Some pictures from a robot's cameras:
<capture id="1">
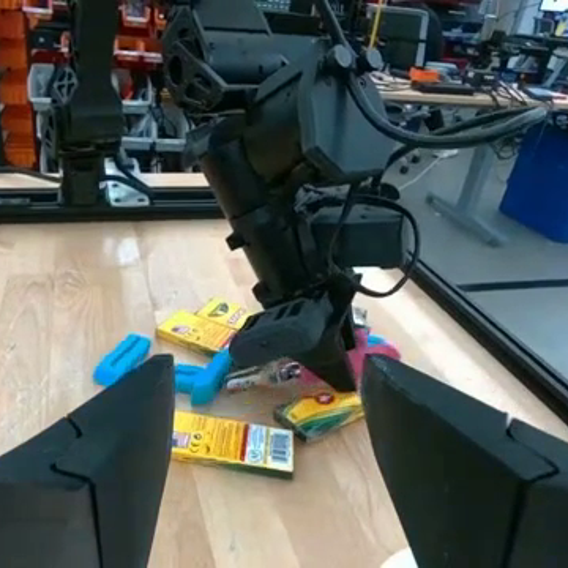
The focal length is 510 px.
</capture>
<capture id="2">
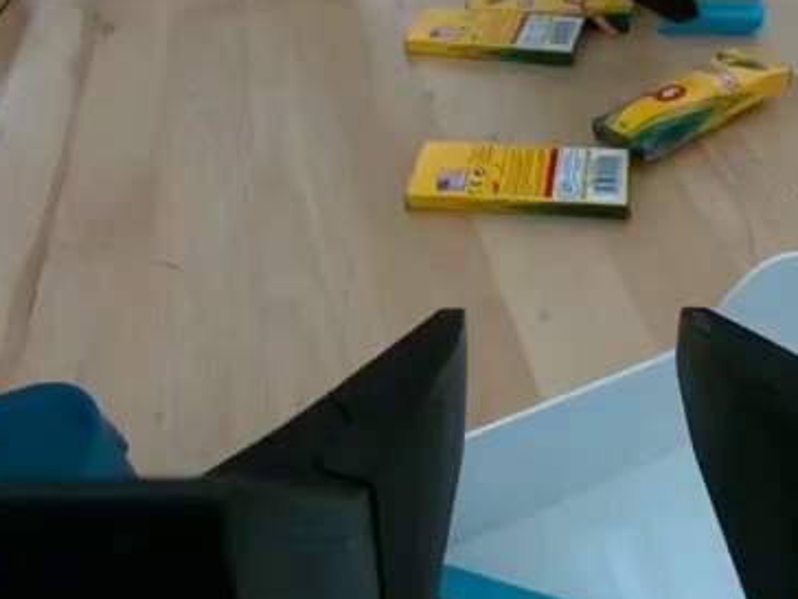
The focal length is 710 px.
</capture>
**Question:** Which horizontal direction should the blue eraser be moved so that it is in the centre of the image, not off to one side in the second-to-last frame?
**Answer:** right

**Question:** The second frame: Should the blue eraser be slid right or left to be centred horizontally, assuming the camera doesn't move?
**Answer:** left

